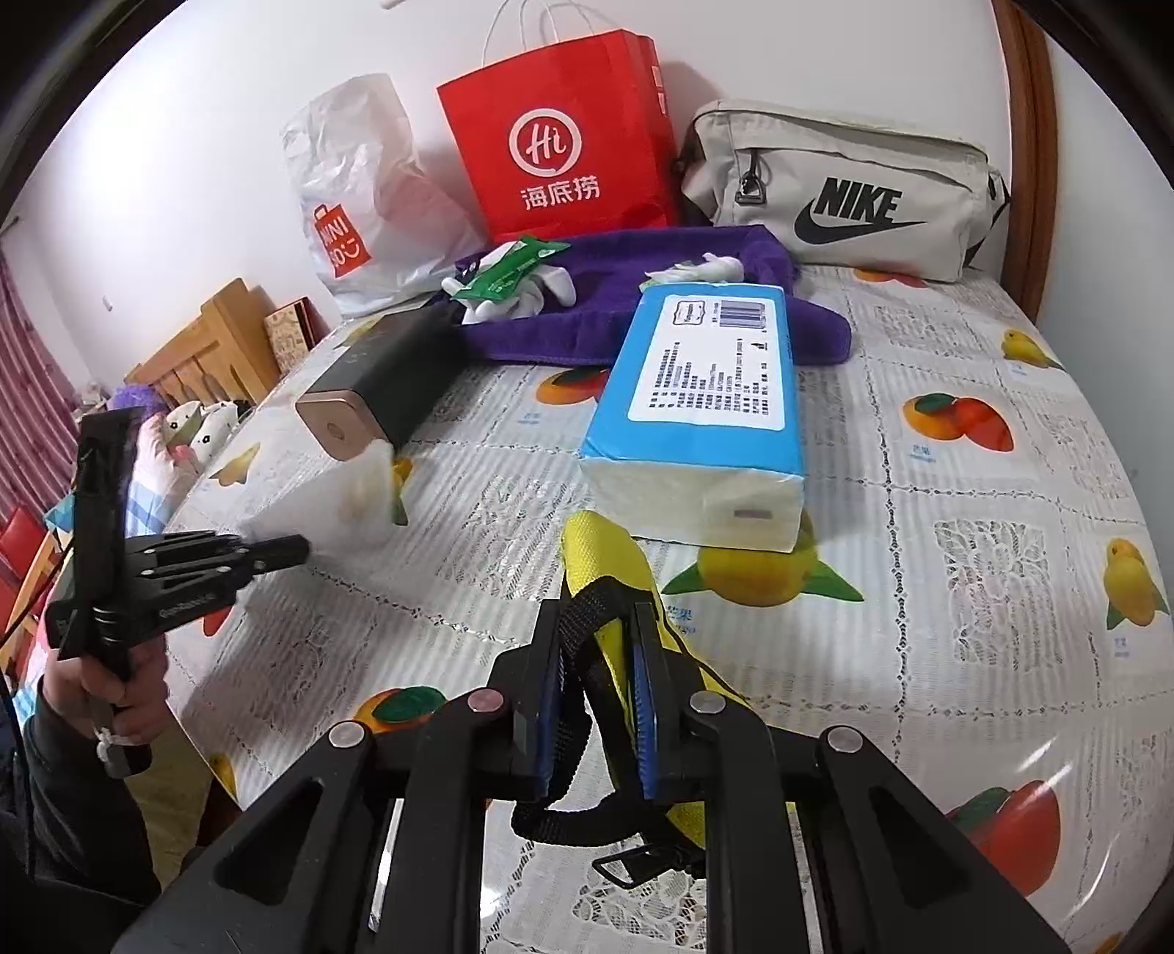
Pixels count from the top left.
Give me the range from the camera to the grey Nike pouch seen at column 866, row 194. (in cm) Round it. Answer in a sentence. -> The camera is 31 centimetres from the grey Nike pouch seen at column 866, row 194.
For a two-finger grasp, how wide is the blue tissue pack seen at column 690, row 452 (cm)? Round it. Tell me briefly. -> About 8 centimetres, judging by the image.
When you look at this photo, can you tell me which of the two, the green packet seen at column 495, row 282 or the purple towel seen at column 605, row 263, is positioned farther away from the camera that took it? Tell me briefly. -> The purple towel, I'd say.
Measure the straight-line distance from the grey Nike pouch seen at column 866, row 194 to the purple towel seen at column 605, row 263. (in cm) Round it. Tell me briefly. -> Approximately 29 centimetres.
